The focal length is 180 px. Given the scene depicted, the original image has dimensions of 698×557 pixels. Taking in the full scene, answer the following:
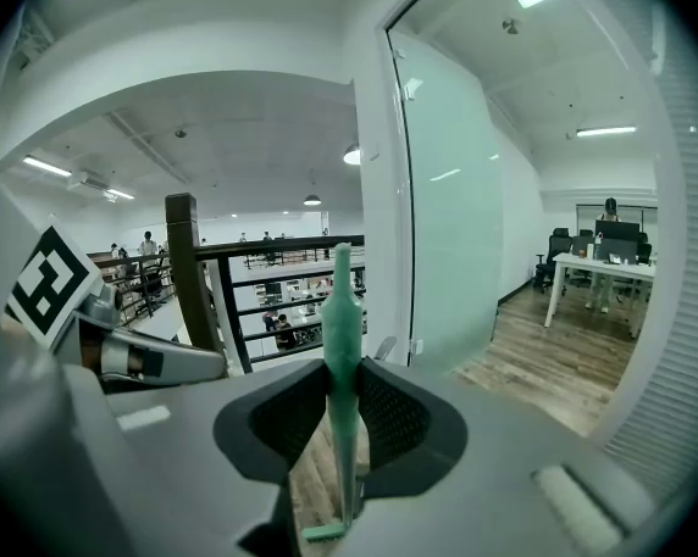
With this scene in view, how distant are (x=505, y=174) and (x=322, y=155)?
3.388 meters

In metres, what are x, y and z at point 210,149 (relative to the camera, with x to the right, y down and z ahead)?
(-2.908, -2.697, 2.812)

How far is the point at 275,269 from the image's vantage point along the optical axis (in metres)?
6.308

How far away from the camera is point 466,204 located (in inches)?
37.57

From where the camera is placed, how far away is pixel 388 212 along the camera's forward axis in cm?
91.7

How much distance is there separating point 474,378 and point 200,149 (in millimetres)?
5597

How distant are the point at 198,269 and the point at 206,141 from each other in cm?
385.3

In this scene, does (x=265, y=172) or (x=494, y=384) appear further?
(x=265, y=172)

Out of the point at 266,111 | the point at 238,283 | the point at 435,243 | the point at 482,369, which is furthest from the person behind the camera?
the point at 266,111

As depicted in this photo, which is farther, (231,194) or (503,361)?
(231,194)

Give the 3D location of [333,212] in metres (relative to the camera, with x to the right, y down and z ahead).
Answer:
(-0.428, -1.858, 5.001)

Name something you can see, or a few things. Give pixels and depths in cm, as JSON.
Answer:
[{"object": "broom handle", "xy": [342, 368], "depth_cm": 9.9}]

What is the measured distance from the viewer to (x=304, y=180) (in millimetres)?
4159

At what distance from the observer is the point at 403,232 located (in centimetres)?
87.2

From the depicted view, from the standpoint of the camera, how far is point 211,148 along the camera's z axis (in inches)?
108.51

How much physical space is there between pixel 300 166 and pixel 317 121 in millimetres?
1394

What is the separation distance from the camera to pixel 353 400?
4.19 inches

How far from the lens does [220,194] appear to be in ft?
12.885
